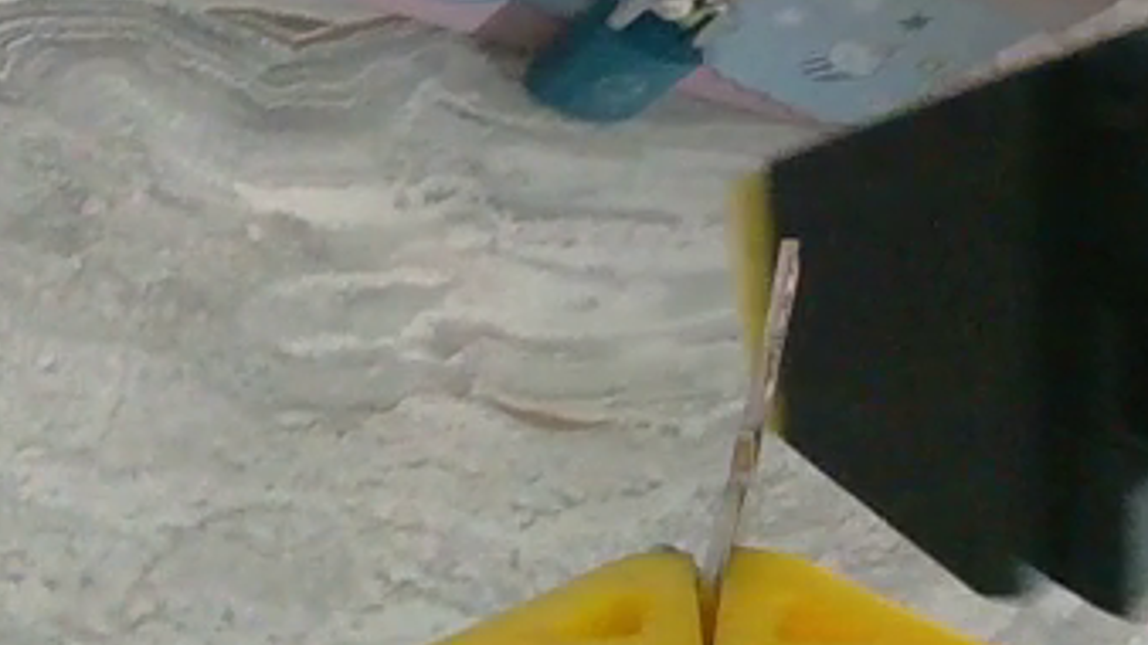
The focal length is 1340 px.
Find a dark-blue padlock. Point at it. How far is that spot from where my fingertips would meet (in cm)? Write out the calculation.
Where the fingertips would meet: pixel (689, 626), depth ≈ 9.3 cm
Dark-blue padlock: pixel (606, 72), depth ≈ 24.8 cm
Ahead = object depth − fingertip depth = 24.8 − 9.3 = 15.5 cm
Right of the fingertips ≈ -1.2 cm
Down from the fingertips ≈ -4.6 cm
Straight-line distance = √(ahead² + right² + down²) = √(15.5² + (-1.2)² + (-4.6)²) = 16.2 cm
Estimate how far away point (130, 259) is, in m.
0.197
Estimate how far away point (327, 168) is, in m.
0.224
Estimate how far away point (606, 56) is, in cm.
24.5
